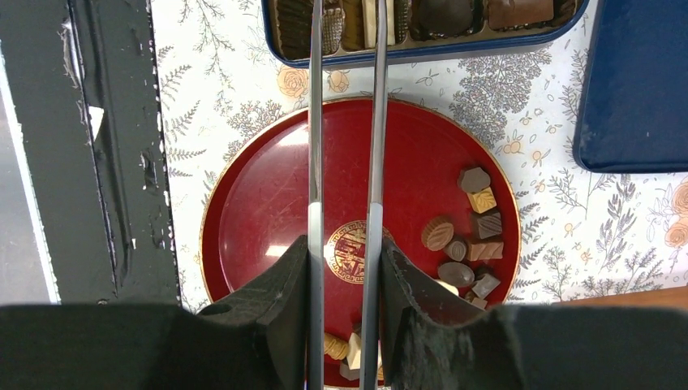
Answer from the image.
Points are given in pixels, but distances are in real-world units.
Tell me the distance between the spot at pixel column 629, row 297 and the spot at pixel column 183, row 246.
47.9 cm
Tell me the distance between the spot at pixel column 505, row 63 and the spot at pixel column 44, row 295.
49.9 cm
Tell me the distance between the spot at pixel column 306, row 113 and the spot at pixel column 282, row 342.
24.6 cm
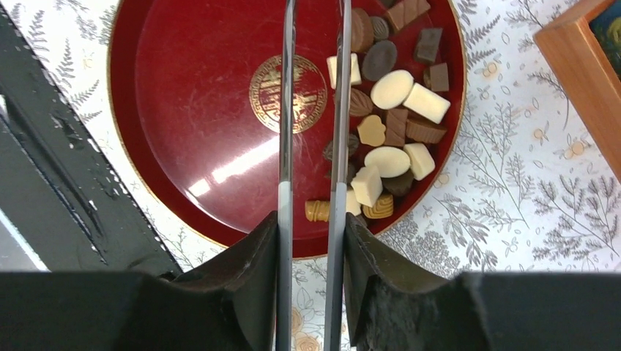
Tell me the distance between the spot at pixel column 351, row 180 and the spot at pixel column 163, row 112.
18.4 cm
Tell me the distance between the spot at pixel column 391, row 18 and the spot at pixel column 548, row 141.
19.2 cm
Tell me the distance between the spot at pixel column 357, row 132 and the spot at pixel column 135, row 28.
21.3 cm
